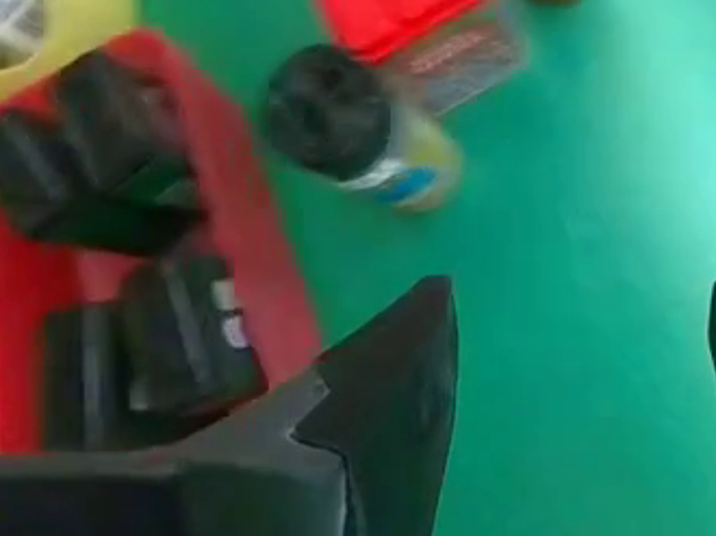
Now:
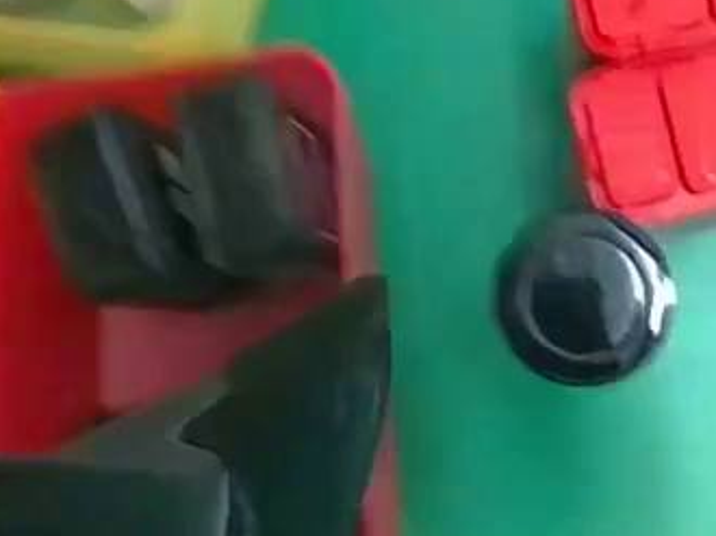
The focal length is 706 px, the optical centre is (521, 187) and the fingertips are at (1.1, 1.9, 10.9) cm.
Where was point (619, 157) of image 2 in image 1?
[350, 20]
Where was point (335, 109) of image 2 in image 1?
[169, 63]
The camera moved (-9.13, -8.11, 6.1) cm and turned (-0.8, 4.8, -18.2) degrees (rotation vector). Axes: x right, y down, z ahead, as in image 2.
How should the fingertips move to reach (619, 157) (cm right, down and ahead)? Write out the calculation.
Match in image 1: (350, 20)
Lens distortion: small
With the camera's turn undone = (350, 20) rotated by (0.8, -4.8, 18.2) degrees = (351, -50)
Disparity in x = 351 − 619 = -268 px
Pixels from centre = 351 − 521 = -170 px
Depth = (focal length × move right − pixels from centre × move ahead) / disparity = (706 × (-9.13) − (-170) × 6.1) / (-268) = (-6445.78 − (-1037)) / (-268) = -5408.78 / (-268) = 20.2 cm
Right of the camera = (x − centre x) × depth / focal length = (619 − 521) × 20.2 / 706 = 2.8 cm
Down from the camera = (y − centre y) × depth / focal length = (157 − 187) × 20.2 / 706 = -0.9 cm
Offset = (right, down, depth) − fingertips = (2.8, -0.9, 20.2) − (1.1, 1.9, 10.9) = (1.7, -2.8, 9.3) cm
Would closing now pinch that exact spot? no
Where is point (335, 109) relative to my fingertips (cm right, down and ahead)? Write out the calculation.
Match in image 1: (169, 63)
Lens distortion: small
With the camera's turn undone = (169, 63) rotated by (0.8, -4.8, 18.2) degrees = (153, -71)
Disparity in x = 153 − 335 = -182 px
Pixels from centre = 153 − 521 = -368 px
Depth = (focal length × move right − pixels from centre × move ahead) / disparity = (706 × (-9.13) − (-368) × 6.1) / (-182) = (-6445.78 − (-2244.8)) / (-182) = -4200.98 / (-182) = 23.1 cm
Right of the camera = (x − centre x) × depth / focal length = (335 − 521) × 23.1 / 706 = -6.1 cm
Down from the camera = (y − centre y) × depth / focal length = (109 − 187) × 23.1 / 706 = -2.6 cm
Offset = (right, down, depth) − fingertips = (-6.1, -2.6, 23.1) − (1.1, 1.9, 10.9) = (-7.2, -4.5, 12.2) cm
Would closing now pinch that exact spot? no
